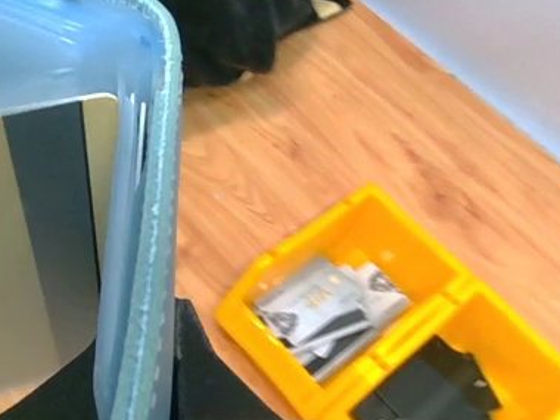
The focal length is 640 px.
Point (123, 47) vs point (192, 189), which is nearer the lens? Depth-wise, of point (123, 47) and point (192, 189), the nearer is point (123, 47).
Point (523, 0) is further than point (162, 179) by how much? Behind point (162, 179), at a greater camera distance, sits point (523, 0), by 63.0 centimetres.
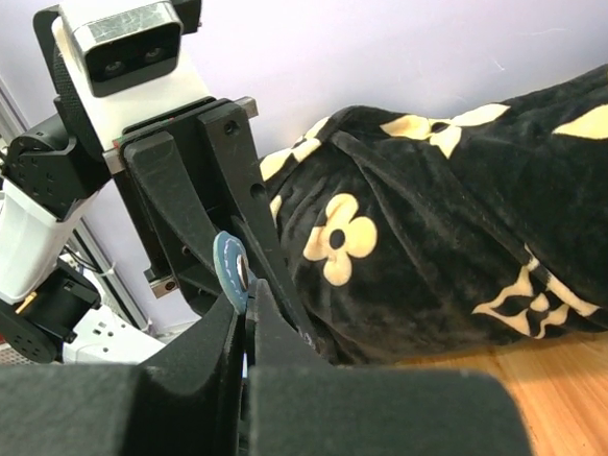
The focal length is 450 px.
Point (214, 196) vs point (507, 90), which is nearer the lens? Depth-wise, of point (214, 196) and point (507, 90), the nearer is point (214, 196).
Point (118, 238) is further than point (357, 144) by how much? Behind point (357, 144), at a greater camera distance, sits point (118, 238), by 15.2 centimetres.
